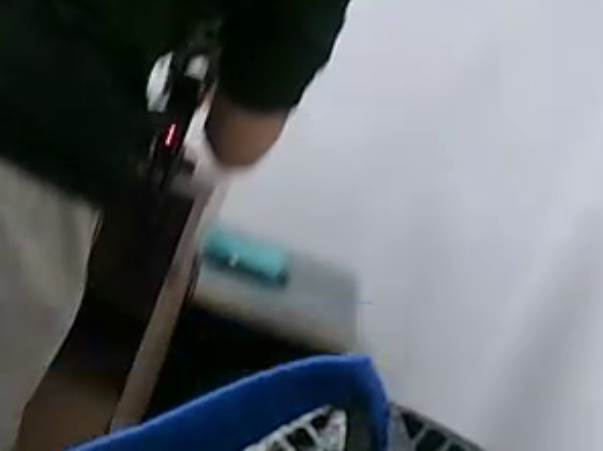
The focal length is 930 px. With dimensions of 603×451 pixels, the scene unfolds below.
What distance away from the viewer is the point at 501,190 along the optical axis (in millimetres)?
1485

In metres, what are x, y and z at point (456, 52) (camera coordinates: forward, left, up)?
(1.711, -0.287, 0.323)

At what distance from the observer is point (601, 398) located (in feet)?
3.32

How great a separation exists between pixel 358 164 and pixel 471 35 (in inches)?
12.41

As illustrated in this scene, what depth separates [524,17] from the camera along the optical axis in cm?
161.7

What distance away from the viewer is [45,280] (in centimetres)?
86.0

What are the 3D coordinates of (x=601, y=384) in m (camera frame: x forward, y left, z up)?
(1.021, -0.341, -0.182)

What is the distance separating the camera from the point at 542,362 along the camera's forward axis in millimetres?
1176

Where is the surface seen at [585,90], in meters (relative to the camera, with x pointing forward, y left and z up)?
(1.315, -0.411, 0.197)

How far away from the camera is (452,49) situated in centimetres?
171.3

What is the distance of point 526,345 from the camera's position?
1.24 metres

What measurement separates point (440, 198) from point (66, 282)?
92.6 cm

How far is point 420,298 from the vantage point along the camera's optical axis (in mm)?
1643

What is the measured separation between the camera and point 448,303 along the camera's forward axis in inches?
60.80
